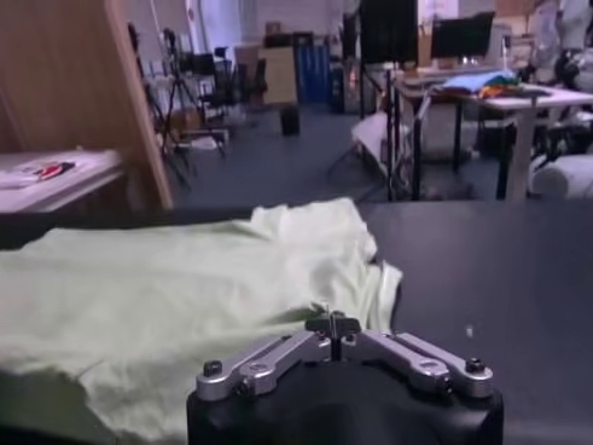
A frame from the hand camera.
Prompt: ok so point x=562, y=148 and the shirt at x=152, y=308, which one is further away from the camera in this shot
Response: point x=562, y=148

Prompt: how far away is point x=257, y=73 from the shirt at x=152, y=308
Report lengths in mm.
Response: 7325 millimetres

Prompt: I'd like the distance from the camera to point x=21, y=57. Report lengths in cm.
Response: 143.7 centimetres

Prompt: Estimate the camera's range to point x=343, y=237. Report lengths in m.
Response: 0.513 metres

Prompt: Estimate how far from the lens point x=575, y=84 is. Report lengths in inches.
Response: 83.5 inches

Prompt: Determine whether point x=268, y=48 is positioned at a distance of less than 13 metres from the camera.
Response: yes

